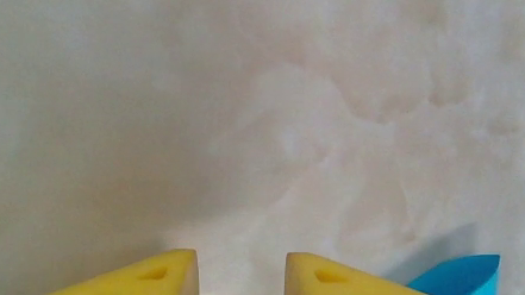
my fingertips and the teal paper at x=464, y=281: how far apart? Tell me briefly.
About 0.092 m from the teal paper at x=464, y=281.

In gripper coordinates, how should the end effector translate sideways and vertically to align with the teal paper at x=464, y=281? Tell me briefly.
You'd move 0.071 m to the right and 0.044 m down.

